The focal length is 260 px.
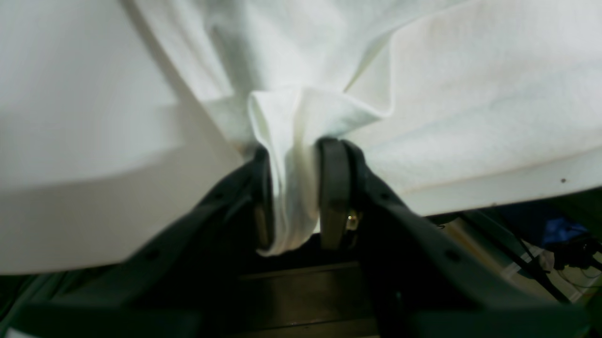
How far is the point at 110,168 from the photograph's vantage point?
12.2 cm

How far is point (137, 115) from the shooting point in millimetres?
113

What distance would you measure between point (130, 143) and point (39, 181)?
0.180 feet

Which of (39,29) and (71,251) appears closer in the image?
(39,29)

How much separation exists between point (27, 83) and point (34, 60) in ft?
0.036

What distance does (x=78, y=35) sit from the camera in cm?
10.0

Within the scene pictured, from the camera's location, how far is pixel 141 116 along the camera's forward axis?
11.3 cm

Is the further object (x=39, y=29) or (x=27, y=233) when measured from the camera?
(x=27, y=233)

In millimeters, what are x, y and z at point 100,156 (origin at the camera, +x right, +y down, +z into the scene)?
(-97, -7, 119)

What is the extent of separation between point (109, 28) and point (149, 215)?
0.281 ft

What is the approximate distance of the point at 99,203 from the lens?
0.129 meters

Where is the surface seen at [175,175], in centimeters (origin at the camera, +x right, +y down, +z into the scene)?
(-6.4, 0.2, 12.4)

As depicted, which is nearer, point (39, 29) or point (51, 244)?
point (39, 29)

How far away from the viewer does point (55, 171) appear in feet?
0.402

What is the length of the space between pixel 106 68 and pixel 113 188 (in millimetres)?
57

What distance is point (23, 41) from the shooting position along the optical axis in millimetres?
101

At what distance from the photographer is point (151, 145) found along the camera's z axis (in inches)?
4.64

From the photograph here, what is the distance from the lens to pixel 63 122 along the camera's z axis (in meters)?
0.113

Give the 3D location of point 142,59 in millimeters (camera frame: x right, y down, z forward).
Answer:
(-67, -46, 104)

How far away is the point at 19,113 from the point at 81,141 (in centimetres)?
2.8

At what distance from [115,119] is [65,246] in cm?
8.6
